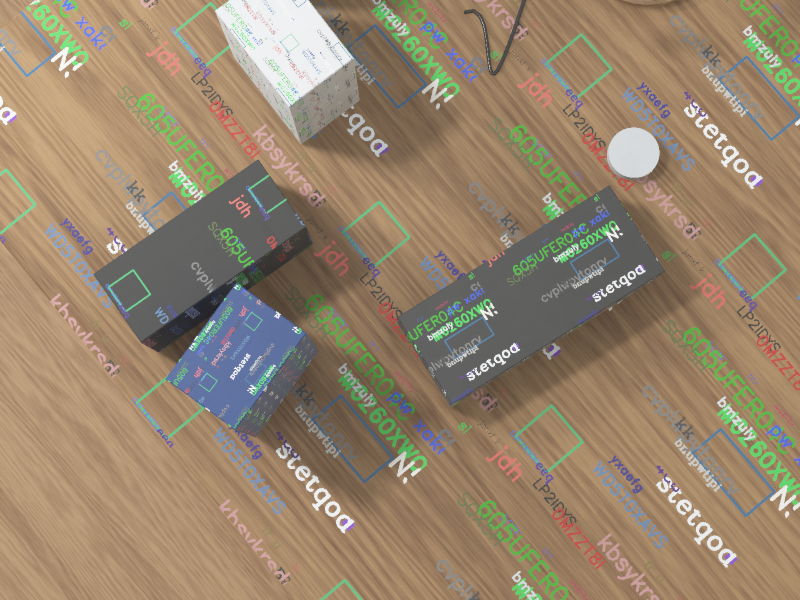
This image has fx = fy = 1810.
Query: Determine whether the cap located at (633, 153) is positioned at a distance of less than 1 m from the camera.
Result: No.
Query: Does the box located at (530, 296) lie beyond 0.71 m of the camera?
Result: Yes.
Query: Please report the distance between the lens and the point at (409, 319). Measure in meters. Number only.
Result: 1.45
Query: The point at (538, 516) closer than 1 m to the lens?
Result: No.
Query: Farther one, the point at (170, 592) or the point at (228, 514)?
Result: point at (170, 592)
